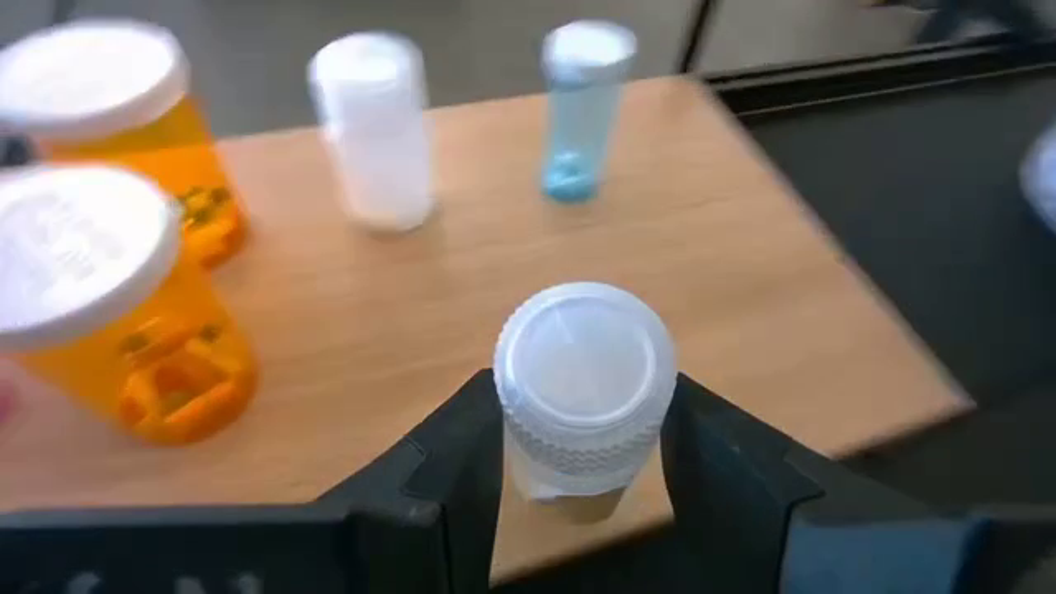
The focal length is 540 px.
Give me the longest visible dimension of the small white bottle at pixel (365, 71). -> approx. 6.4 cm
Determine whether the small white bottle at pixel (365, 71) is wider than 7.5 cm. -> no
In this picture, how far from the camera is the orange bottle at pixel (119, 329)? -> approx. 11.1 cm
What's farther from the viewpoint: the small white bottle at pixel (365, 71) or the white cap at pixel (89, 220)? -> the small white bottle
How far from the camera would you say the pale blue bottle at pixel (588, 48) is? -> approx. 17.2 cm
